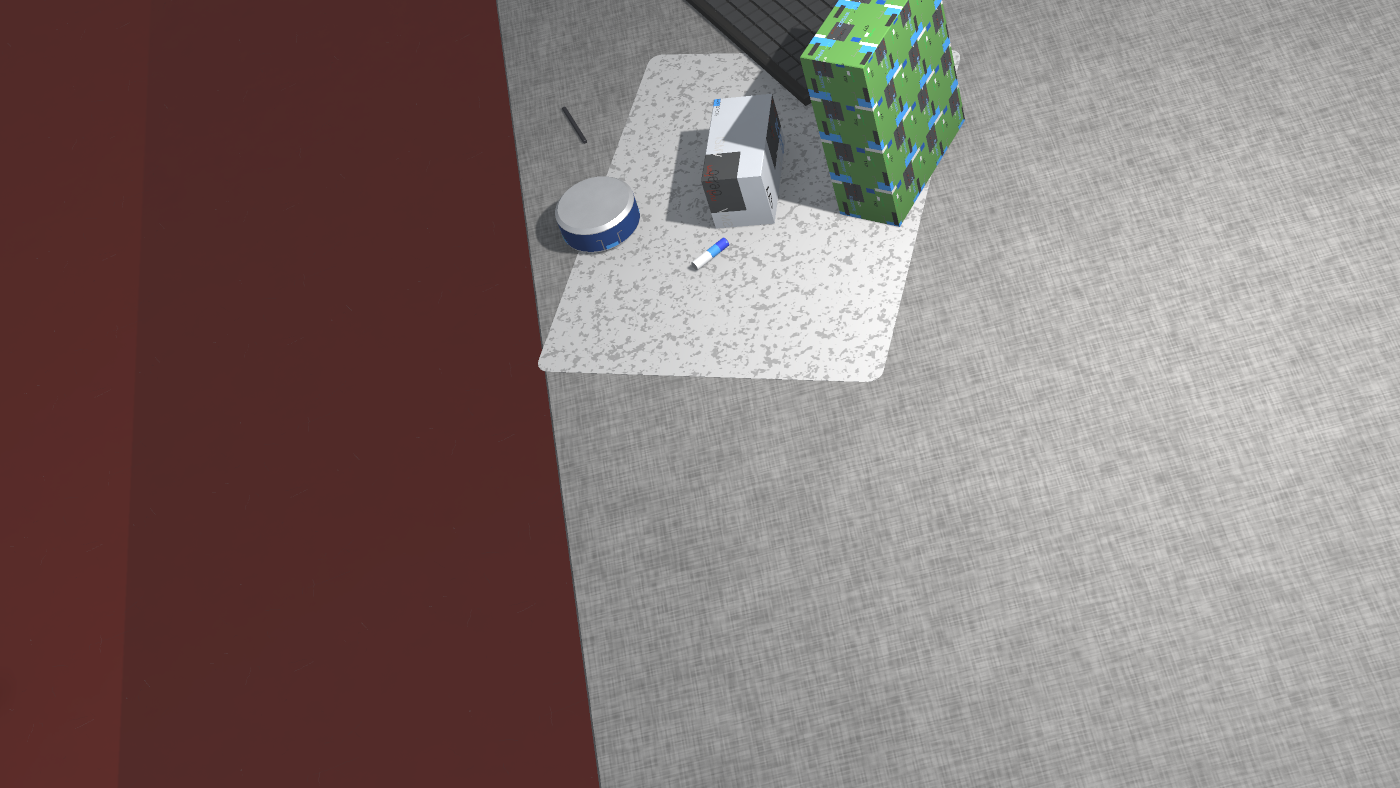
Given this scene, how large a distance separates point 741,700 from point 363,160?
89.19 inches

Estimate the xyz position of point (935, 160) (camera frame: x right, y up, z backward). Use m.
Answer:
(0.241, 0.239, -2.318)

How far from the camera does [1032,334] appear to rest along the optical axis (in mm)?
2145

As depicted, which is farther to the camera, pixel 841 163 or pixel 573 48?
pixel 573 48

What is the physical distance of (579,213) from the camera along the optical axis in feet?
7.713

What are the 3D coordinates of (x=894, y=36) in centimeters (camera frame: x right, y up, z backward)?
(18.6, 34.2, -216.7)

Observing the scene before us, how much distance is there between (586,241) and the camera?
2342mm

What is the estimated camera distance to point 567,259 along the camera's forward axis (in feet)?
7.748

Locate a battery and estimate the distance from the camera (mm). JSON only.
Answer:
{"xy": [710, 253], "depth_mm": 2304}

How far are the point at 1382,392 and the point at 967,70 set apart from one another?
62.0 cm

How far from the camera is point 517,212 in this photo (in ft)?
12.564

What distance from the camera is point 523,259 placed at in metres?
3.749

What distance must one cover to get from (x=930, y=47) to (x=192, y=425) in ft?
5.959

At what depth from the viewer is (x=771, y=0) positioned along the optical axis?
253.8cm

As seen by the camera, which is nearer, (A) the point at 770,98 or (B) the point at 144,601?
(A) the point at 770,98

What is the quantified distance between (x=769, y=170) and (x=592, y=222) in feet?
0.625

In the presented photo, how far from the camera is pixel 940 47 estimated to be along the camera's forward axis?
2.265m

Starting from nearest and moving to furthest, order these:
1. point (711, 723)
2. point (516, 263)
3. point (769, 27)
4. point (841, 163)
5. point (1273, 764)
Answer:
point (1273, 764), point (711, 723), point (841, 163), point (769, 27), point (516, 263)
